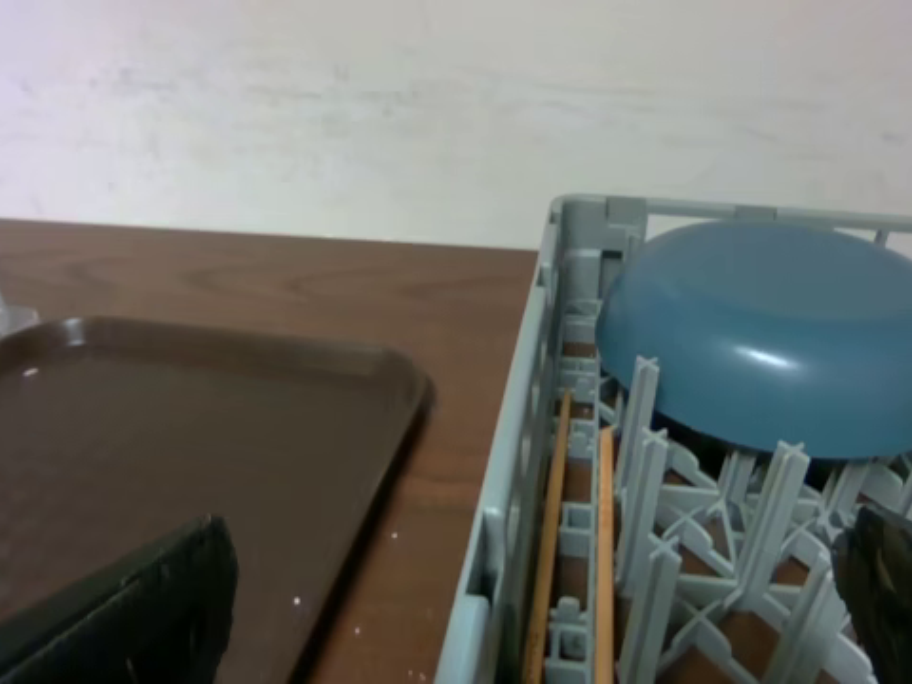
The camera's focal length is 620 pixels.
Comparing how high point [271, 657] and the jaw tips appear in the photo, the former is lower.
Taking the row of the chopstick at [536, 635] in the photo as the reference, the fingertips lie above it.
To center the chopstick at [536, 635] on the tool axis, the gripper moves 0.3 cm to the right and 13.4 cm down.
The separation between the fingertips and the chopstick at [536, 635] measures 16.6 cm.
